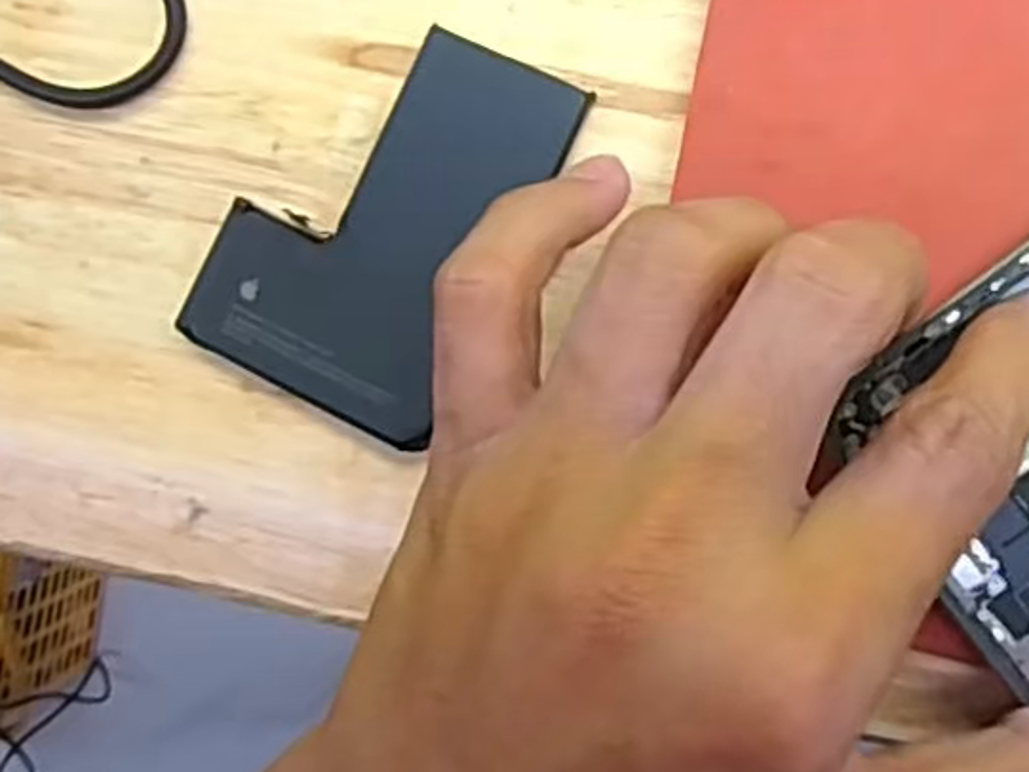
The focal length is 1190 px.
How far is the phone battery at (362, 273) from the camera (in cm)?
23.0
